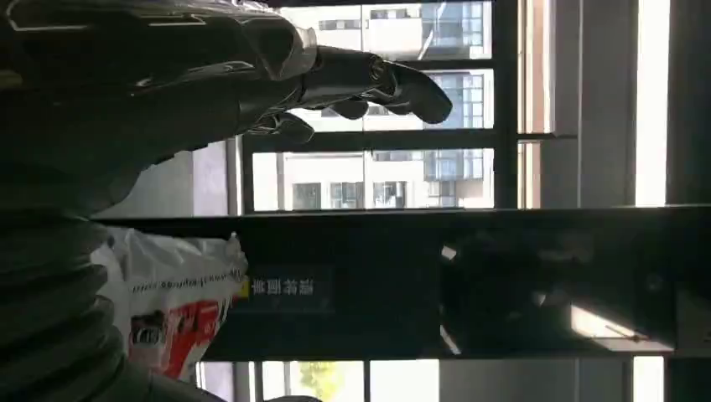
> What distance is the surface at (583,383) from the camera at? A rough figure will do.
2.5 m
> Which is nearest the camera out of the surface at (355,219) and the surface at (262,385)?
The surface at (355,219)
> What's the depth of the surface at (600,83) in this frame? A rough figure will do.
2.1 m
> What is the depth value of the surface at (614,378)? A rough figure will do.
2.5 m
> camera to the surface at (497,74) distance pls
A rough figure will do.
2.4 m
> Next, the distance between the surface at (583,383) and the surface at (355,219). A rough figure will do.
2.9 m
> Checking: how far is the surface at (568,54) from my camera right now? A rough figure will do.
2.2 m
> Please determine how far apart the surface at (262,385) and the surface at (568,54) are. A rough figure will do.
3.5 m
